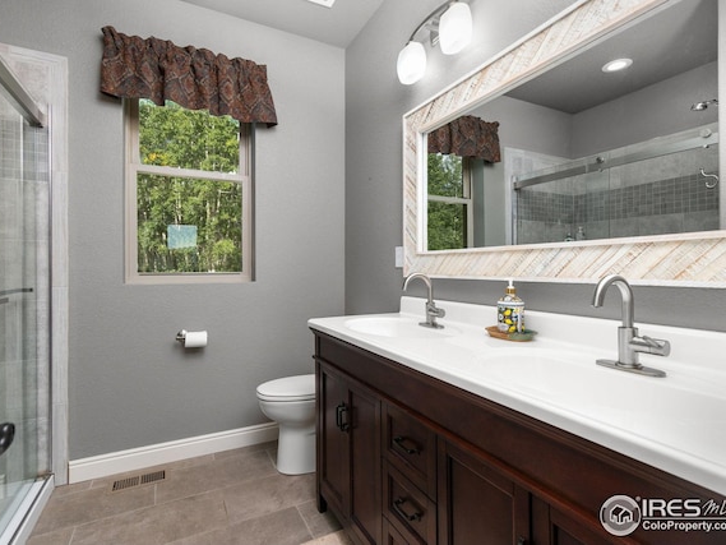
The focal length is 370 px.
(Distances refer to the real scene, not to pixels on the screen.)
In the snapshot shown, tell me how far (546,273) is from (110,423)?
2.21 meters

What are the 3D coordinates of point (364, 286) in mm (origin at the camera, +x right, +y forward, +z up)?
(3, 2346, -88)

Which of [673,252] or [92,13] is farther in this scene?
[92,13]

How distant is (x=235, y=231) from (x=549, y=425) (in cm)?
209

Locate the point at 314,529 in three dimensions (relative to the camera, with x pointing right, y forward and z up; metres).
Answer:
(-0.21, 1.53, -1.07)

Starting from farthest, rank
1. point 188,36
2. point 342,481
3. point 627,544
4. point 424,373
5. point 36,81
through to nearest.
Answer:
point 188,36, point 36,81, point 342,481, point 424,373, point 627,544

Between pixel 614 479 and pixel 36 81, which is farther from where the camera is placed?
pixel 36 81

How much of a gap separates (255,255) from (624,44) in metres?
1.94

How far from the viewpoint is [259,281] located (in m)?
2.29

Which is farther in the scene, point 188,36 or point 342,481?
point 188,36

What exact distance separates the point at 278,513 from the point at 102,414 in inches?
42.9

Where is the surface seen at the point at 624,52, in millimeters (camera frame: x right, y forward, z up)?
(716, 1044, 604)

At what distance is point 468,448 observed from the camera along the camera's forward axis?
0.79 m

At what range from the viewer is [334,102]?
2540 millimetres

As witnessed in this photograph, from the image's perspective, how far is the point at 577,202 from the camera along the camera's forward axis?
1.18m

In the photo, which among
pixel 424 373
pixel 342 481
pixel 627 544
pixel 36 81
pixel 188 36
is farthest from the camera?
pixel 188 36

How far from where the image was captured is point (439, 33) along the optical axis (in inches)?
60.5

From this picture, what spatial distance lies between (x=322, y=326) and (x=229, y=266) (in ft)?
3.48

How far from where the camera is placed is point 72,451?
1.83m

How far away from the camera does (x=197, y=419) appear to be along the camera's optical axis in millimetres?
2122

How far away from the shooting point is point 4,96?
1410 mm

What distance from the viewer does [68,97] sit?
5.93 ft

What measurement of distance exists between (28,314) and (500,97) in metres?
2.26
